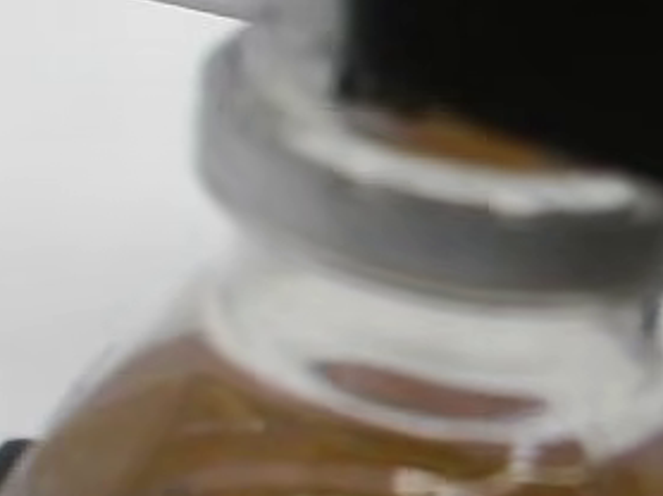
nearer the camera, the point at [137, 299] or the point at [63, 120] - The point at [137, 299]
estimated depth of the point at [25, 1] - 641mm
the point at [22, 370] depth from viewpoint - 350mm
